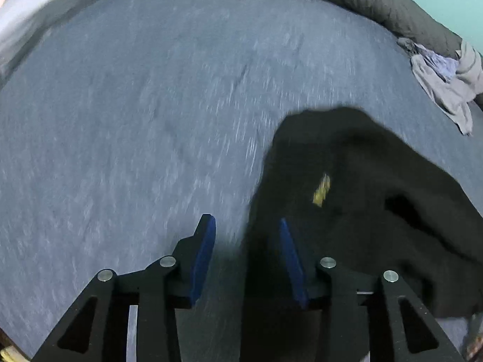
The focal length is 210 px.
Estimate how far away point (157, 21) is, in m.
0.33
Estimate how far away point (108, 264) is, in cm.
15.1
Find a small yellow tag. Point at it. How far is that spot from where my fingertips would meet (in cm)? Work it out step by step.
Where the fingertips would meet: at (249, 215), depth ≈ 13.1 cm
Small yellow tag: at (321, 192), depth ≈ 20.0 cm
Forward = object depth − fingertip depth = 20.0 − 13.1 = 6.9 cm
Right of the fingertips ≈ 7.1 cm
Down from the fingertips ≈ -0.2 cm
Total distance = √(forward² + right² + down²) = √(6.9² + 7.1² + (-0.2)²) = 9.9 cm
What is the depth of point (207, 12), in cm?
36.9
